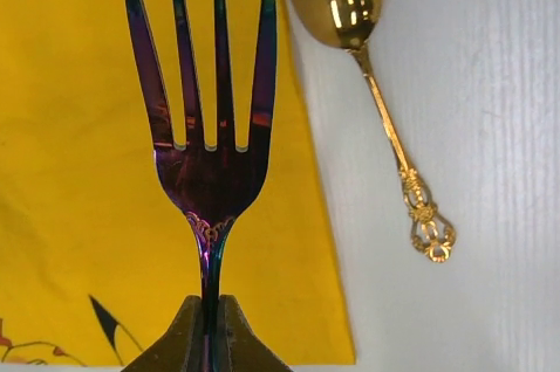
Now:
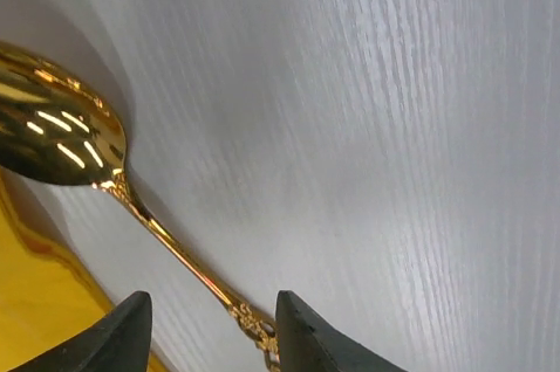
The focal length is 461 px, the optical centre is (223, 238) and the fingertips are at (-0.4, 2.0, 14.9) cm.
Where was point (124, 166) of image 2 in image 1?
[369, 32]
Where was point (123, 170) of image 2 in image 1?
[368, 35]
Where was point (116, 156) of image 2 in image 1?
[370, 20]
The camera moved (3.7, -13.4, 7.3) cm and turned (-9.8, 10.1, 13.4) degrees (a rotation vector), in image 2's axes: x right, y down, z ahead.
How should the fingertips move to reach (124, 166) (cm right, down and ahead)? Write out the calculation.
In image 1: (369, 32)
Lens distortion: small
Without the rotation = (369, 32) rotated by (9.8, -10.1, -13.4) degrees = (230, -84)
Shift in y = -84 - 166 = -250 px
Pixels from centre = -84 - 238 = -322 px
Depth = (focal length × move down - pixels from centre × move ahead) / shift = (461 × (-13.4) - (-322) × 7.3) / (-250) = (-6177.4 - (-2350.6)) / (-250) = -3826.8 / (-250) = 15.3 cm
Right of the camera = (x - centre x) × depth / focal length = (124 - 223) × 15.3 / 461 = -3.3 cm
Down from the camera = (y - centre y) × depth / focal length = (166 - 238) × 15.3 / 461 = -2.4 cm
Offset = (right, down, depth) - fingertips = (-3.3, -2.4, 15.3) - (-0.4, 2.0, 14.9) = (-2.9, -4.4, 0.4) cm
If I closed now, would that point be between the fingertips? no
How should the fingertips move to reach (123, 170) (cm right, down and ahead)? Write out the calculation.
In image 1: (368, 35)
Lens distortion: small
Without the rotation = (368, 35) rotated by (9.8, -10.1, -13.4) degrees = (230, -80)
Shift in y = -80 - 170 = -250 px
Pixels from centre = -80 - 238 = -318 px
Depth = (focal length × move down - pixels from centre × move ahead) / shift = (461 × (-13.4) - (-318) × 7.3) / (-250) = (-6177.4 - (-2321.4)) / (-250) = -3856 / (-250) = 15.4 cm
Right of the camera = (x - centre x) × depth / focal length = (123 - 223) × 15.4 / 461 = -3.3 cm
Down from the camera = (y - centre y) × depth / focal length = (170 - 238) × 15.4 / 461 = -2.3 cm
Offset = (right, down, depth) - fingertips = (-3.3, -2.3, 15.4) - (-0.4, 2.0, 14.9) = (-2.9, -4.3, 0.5) cm
If I closed now, would that point be between the fingertips? no
